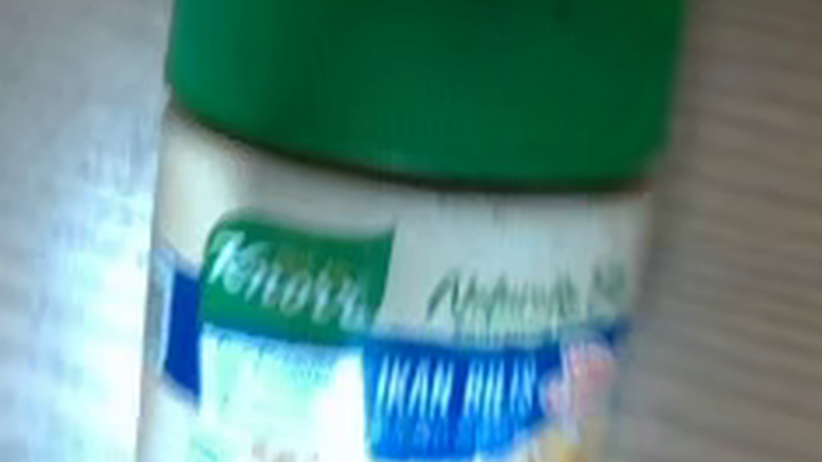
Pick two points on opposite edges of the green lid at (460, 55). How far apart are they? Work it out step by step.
Real size ≈ 5.9 cm
Opposite edges: (176, 17), (669, 84)
Apparent size = √((669 − 176)² + (84 − 17)²) = 498 px
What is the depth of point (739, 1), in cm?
18.3
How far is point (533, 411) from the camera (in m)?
0.132
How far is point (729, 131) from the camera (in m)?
0.188
